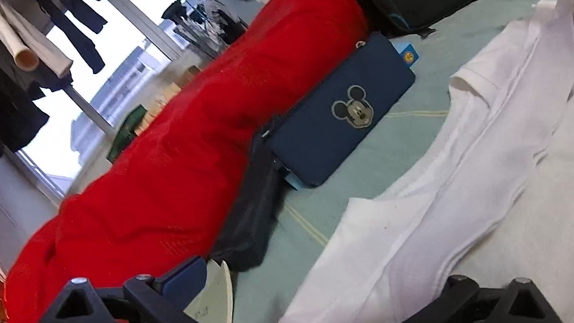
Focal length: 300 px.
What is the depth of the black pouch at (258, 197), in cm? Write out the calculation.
Physical span: about 13.6 cm
Edge pixels: (231, 269), (274, 158)
Span in the image = sqrt((274 - 231)^2 + (269 - 158)^2) = 119 px
Depth = focal length * physical span / span in the image = 300 * 13.6 / 119 = 34.3 cm
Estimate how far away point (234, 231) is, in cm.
33.8
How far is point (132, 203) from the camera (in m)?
0.426
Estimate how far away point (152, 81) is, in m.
1.926
